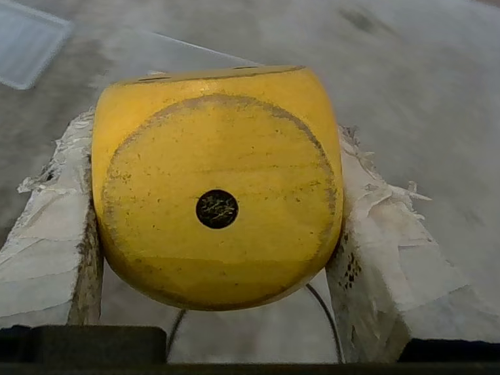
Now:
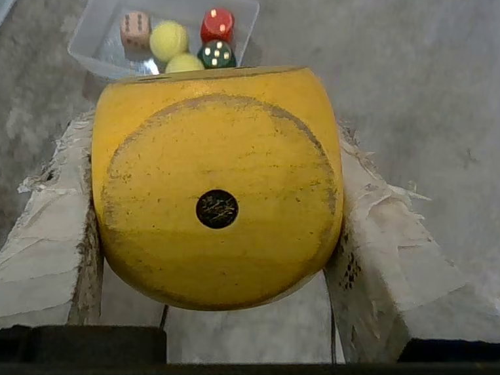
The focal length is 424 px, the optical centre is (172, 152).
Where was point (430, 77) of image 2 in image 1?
[431, 139]
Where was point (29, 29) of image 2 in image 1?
[60, 84]
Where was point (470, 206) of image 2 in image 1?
[476, 264]
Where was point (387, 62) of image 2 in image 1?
[389, 125]
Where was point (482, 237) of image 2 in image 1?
[490, 295]
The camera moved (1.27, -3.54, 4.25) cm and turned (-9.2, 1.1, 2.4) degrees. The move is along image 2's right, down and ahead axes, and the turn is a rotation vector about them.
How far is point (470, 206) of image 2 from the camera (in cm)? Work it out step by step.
Same point in image 1: (476, 264)
Lens distortion: small
Corrected for the turn = (476, 264) rotated by (9.2, -1.1, -2.4) degrees = (459, 181)
Parallax in y = 181 - 206 = -25 px
Pixels from centre = 181 - 152 = 29 px
Depth = (focal length * move down - pixels from centre * move ahead) / parallax = (424 * (-3.54) - 29 * 4.25) / (-25) = (-1500.96 - 123.25) / (-25) = -1624.21 / (-25) = 65.0 cm
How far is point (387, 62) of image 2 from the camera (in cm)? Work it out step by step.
Same point in image 1: (389, 125)
Lens distortion: small
Corrected for the turn = (389, 125) rotated by (9.2, -1.1, -2.4) degrees = (381, 47)
Parallax in y = 47 - 62 = -15 px
Pixels from centre = 47 - 152 = -105 px
Depth = (focal length * move down - pixels from centre * move ahead) / parallax = (424 * (-3.54) - (-105) * 4.25) / (-15) = (-1500.96 - (-446.25)) / (-15) = -1054.71 / (-15) = 70.3 cm
